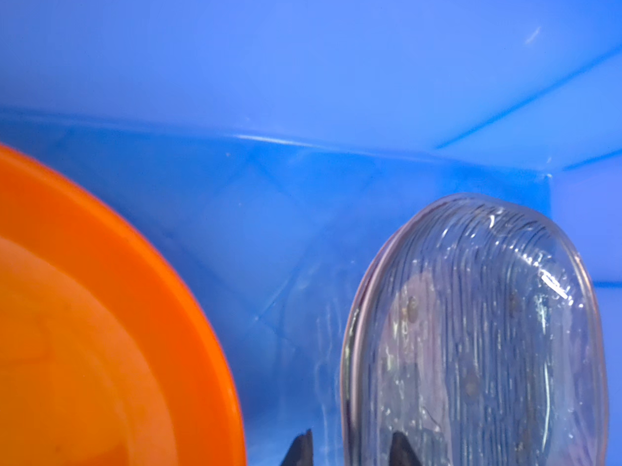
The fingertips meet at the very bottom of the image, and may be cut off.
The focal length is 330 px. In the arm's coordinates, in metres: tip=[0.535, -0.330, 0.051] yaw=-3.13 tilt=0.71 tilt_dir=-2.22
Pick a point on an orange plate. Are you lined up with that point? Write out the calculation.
Orange plate: at (35, 354)
Spot straight below the gripper: (342, 446)
Offset right in the image: about -0.073 m
Offset up in the image: about 0.030 m
Image right, in the arm's axes = (cos(yaw), sin(yaw)) = (cos(-3.13), sin(-3.13)) = (-1.000, -0.012)
Image up, in the arm's axes = (-sin(yaw), cos(yaw)) = (0.012, -1.000)
Move = offset right * image right + offset up * image up = -0.073 * (-1.000, -0.012) + 0.030 * (0.012, -1.000) = (0.073, -0.029) m
New position = tip + move = (0.535, -0.330) + (0.073, -0.029) = (0.608, -0.359) m
Distance to move = sqrt(0.073^2 + (-0.029)^2) = 0.079 m
Lined up (within 0.02 m)? 0.079 >= 0.02, so no
